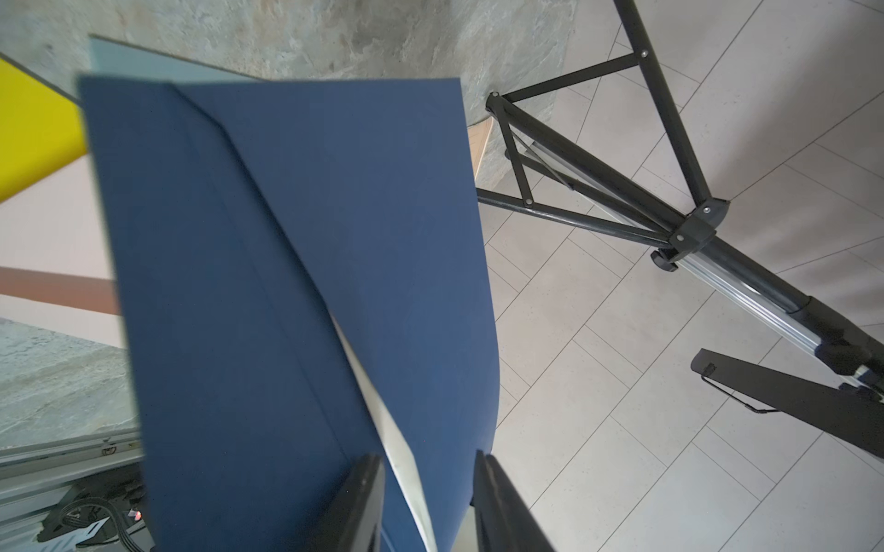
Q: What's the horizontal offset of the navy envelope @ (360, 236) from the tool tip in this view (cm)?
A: 2.2 centimetres left.
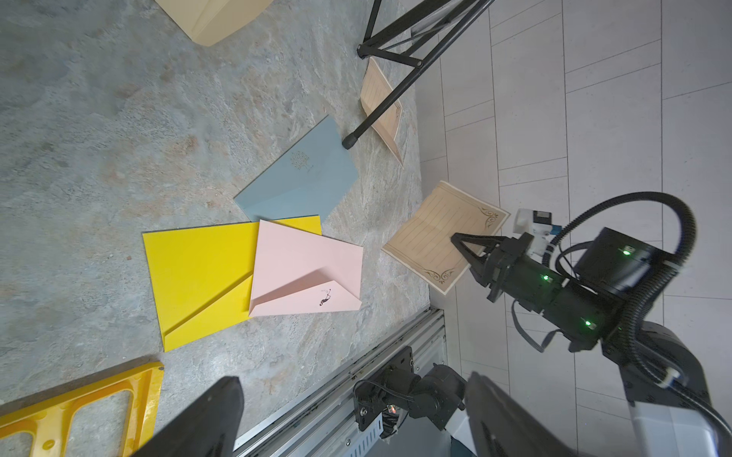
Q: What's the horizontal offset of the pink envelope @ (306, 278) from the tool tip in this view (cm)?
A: 7.1 centimetres left.
